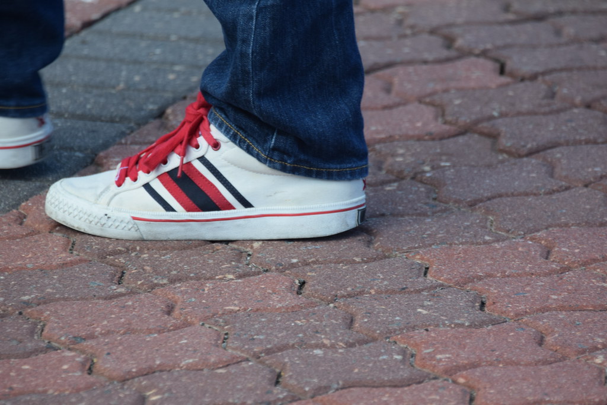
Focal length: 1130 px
distance from camera to the interlocking paving stone located at (476,348): 36.2 inches
distance camera to the white rubber sole located at (205,222): 42.5 inches
nearest pick (the red stripe on shoe located at (248,216), the red brick paver located at (157,353)): the red brick paver
viewer distance to the white sneaker located at (204,194): 42.3 inches
the spot at (296,8) camera range: 39.2 inches
the spot at (281,165) z distance from camera: 41.7 inches
the spot at (148,292) distance to camera: 39.1 inches
